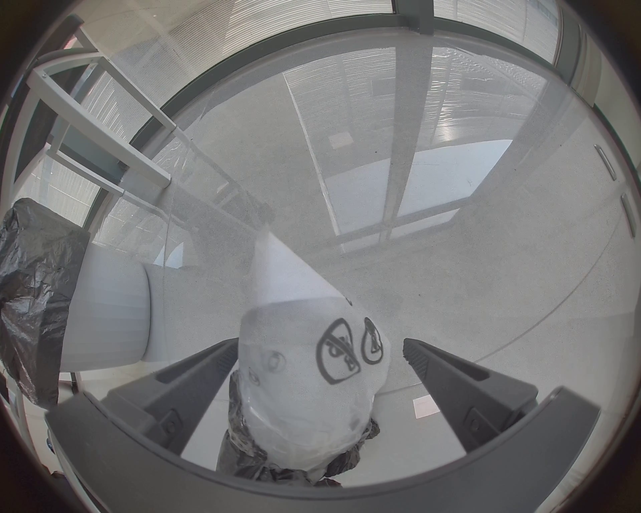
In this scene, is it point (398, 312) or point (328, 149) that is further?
point (328, 149)

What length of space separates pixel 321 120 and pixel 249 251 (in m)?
0.201

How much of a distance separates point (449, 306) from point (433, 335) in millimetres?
26

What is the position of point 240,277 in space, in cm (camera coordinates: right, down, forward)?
(-8.5, 2.2, 17.5)

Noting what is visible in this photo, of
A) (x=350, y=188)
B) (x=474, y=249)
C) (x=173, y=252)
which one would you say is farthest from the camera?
(x=173, y=252)

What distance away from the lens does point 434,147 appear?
0.150m

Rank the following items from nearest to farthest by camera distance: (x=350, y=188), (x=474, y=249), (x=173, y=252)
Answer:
(x=474, y=249)
(x=350, y=188)
(x=173, y=252)

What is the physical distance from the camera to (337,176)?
173 mm

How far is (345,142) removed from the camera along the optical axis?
182 millimetres

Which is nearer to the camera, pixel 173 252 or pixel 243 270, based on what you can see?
pixel 243 270

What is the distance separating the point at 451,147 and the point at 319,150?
15.6 cm

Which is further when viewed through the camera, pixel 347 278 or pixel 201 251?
pixel 201 251

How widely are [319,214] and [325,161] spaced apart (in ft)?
0.228

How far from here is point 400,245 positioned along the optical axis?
0.139 metres

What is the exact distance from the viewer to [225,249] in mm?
189

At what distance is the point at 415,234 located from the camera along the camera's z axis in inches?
5.39

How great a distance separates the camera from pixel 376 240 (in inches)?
5.73

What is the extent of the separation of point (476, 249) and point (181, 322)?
0.339 meters

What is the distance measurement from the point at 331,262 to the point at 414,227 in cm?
8.0

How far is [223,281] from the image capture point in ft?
0.586

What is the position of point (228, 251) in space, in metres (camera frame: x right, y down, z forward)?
(-0.106, -0.006, 0.187)

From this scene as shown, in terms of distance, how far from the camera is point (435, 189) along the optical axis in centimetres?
14.0

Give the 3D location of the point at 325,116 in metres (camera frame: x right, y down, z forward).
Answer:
(0.009, -0.197, 0.203)
